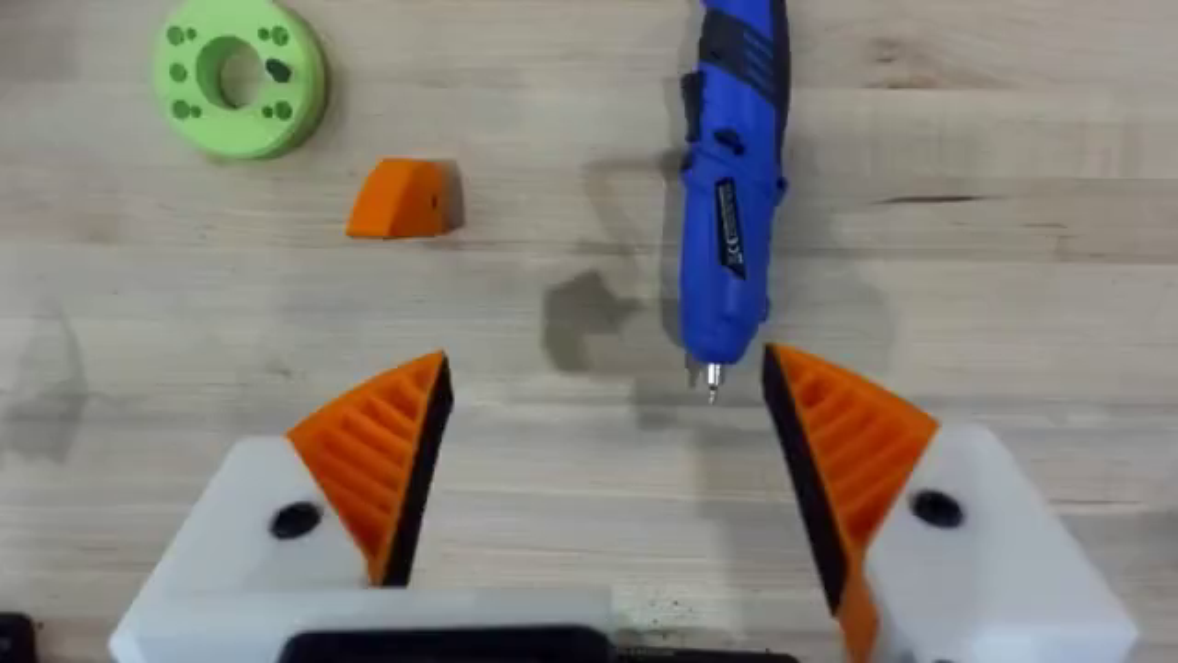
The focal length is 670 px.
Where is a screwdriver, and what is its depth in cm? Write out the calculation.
Position in the image: (731, 175)
Edges: (683, 197), (780, 199)
Size in the image = sqrt((780 - 683)^2 + (199 - 197)^2) = 97 px
Actual size: about 5.0 cm
Depth = focal length * actual size / size in the image = 670 * 5.0 / 97 = 34.5 cm
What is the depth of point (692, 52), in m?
0.364
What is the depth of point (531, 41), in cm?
36.8
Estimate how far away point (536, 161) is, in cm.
37.8
